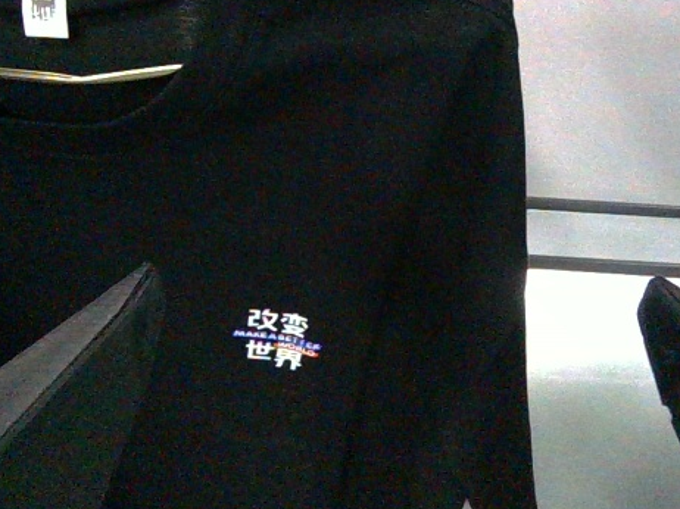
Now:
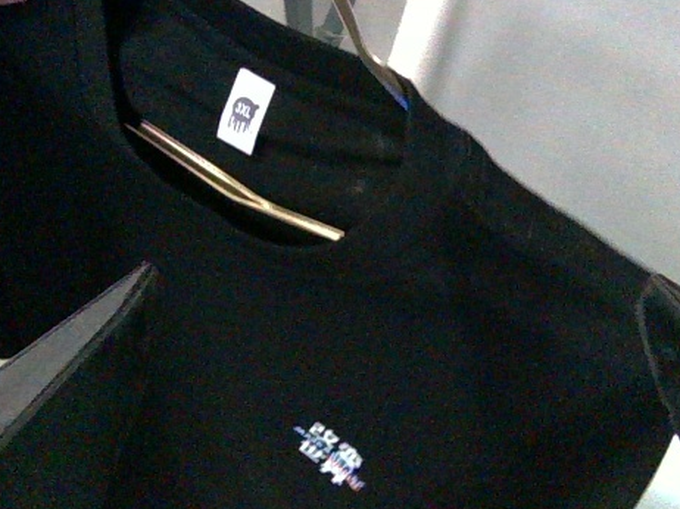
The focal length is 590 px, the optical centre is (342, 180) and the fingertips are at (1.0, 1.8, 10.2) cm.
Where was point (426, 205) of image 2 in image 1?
out of view
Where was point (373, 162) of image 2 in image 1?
out of view
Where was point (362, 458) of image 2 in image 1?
[306, 315]
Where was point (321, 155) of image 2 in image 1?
[135, 5]
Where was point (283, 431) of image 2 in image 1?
[223, 346]
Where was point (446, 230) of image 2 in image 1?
out of view
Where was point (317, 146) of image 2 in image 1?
out of view
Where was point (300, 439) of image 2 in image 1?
[245, 342]
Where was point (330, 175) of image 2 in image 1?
[152, 20]
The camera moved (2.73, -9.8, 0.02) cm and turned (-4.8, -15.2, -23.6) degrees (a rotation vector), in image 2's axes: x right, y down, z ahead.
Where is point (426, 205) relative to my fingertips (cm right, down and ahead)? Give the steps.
Same point in image 1: out of view, so can't triangulate
Depth ≈ 20.0 cm
Right of the camera = (x - centre x) × depth / focal length = (426 - 342) × 20.0 / 590 = 2.8 cm
Down from the camera = (y - centre y) × depth / focal length = (205 - 180) × 20.0 / 590 = 0.8 cm
Offset = (right, down, depth) - fingertips = (2.8, 0.8, 20.0) - (1.0, 1.8, 10.2) = (1.8, -1.0, 9.8) cm
Is that point where the fingertips would close? no
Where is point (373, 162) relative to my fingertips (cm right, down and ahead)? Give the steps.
Same point in image 1: out of view, so can't triangulate
Depth ≈ 23.5 cm
Right of the camera = (x - centre x) × depth / focal length = (373 - 342) × 23.5 / 590 = 1.2 cm
Down from the camera = (y - centre y) × depth / focal length = (162 - 180) × 23.5 / 590 = -0.7 cm
Offset = (right, down, depth) - fingertips = (1.2, -0.7, 23.5) - (1.0, 1.8, 10.2) = (0.2, -2.5, 13.3) cm
Is that point where the fingertips would close? no
